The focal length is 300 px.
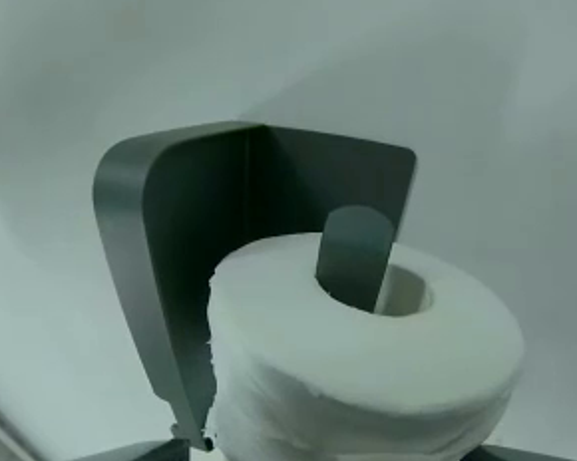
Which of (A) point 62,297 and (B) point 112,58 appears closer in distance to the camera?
(B) point 112,58

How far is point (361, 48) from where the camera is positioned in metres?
0.122

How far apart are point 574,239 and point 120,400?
0.476 m

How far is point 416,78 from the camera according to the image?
11.9cm

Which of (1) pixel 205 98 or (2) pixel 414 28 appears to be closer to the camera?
(2) pixel 414 28

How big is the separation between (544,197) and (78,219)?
296mm

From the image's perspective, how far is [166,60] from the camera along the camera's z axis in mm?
149

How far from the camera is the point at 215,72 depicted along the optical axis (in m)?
0.145

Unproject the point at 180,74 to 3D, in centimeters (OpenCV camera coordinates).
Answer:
(-5.6, -8.1, 15.0)

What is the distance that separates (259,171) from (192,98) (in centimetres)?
5.2

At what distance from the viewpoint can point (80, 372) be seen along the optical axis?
335 millimetres

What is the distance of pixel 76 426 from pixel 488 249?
733mm

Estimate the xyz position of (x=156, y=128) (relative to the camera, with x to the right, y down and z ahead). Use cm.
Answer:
(-7.4, -5.9, 16.6)

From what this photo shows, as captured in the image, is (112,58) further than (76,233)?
No

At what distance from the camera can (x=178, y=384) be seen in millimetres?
118

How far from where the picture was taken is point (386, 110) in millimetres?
129

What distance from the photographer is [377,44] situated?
0.119 meters

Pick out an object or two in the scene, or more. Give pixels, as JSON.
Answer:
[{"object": "dark grey holder", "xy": [172, 235]}, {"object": "full white paper roll", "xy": [359, 374]}]
